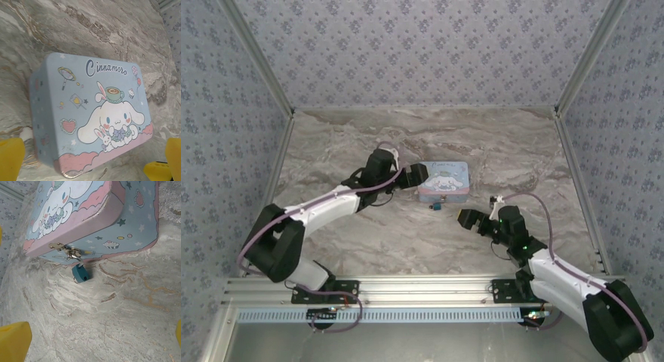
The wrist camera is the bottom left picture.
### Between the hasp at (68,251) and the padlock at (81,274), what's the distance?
43 millimetres

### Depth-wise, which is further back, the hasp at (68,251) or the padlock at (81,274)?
the padlock

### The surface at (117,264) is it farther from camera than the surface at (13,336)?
yes

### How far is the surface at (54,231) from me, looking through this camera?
148 millimetres

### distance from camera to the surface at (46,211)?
180 millimetres

